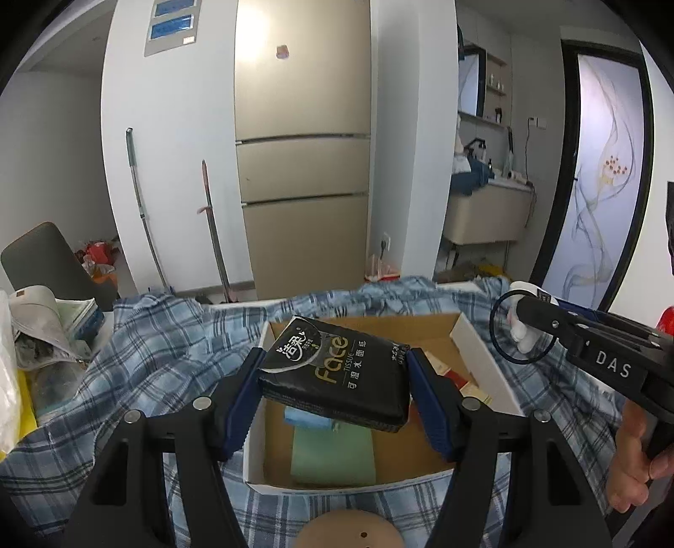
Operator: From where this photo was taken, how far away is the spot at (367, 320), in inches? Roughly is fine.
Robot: 12 in
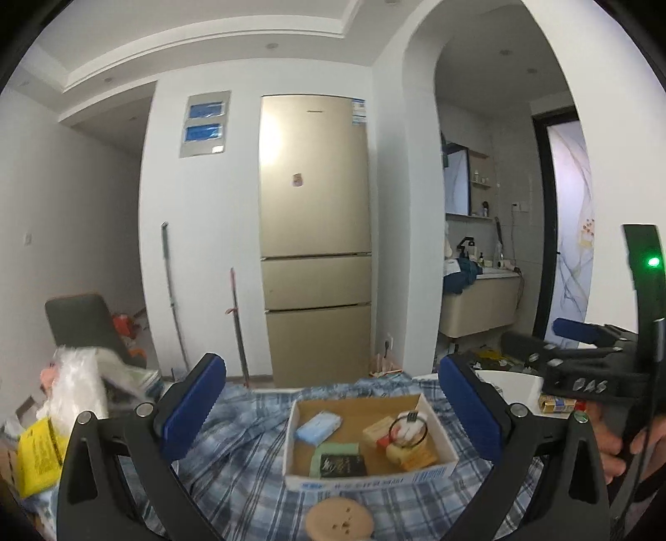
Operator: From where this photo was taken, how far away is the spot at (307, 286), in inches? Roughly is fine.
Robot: 47 in
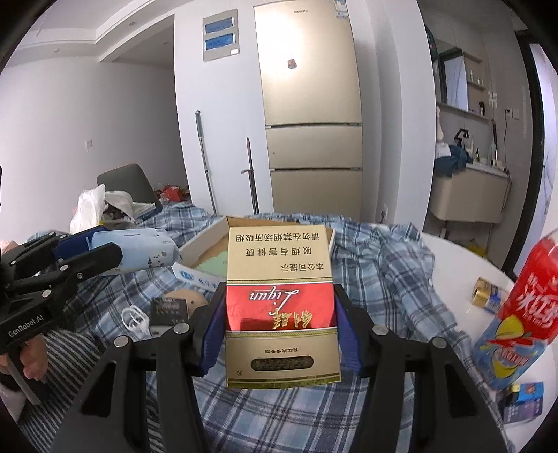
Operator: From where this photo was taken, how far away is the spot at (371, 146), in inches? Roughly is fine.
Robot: 57 in
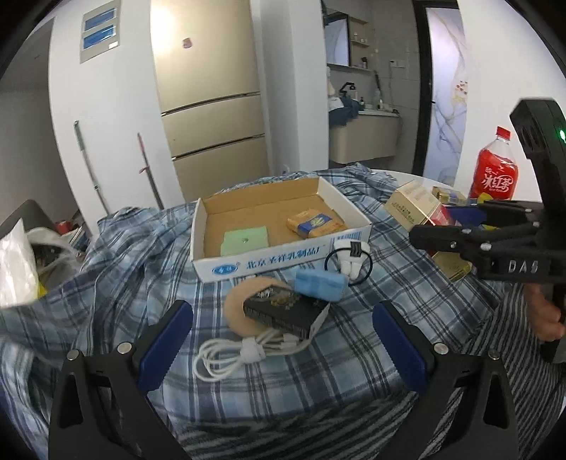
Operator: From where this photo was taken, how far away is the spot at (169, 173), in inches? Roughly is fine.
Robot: 56 in
